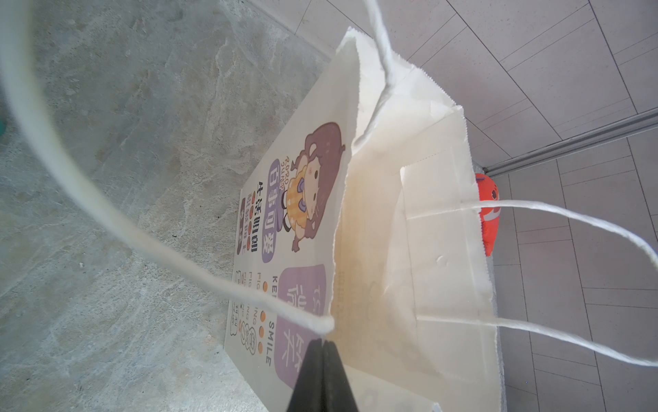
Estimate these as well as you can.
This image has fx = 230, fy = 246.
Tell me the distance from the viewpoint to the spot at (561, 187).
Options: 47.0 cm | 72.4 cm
72.4 cm
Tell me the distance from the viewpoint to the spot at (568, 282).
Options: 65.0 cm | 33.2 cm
65.0 cm
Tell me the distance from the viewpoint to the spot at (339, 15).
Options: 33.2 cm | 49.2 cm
49.2 cm
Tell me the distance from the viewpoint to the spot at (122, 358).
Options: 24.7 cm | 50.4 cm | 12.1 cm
24.7 cm
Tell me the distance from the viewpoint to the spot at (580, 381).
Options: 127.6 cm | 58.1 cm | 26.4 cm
58.1 cm
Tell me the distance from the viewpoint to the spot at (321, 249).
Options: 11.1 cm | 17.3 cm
11.1 cm
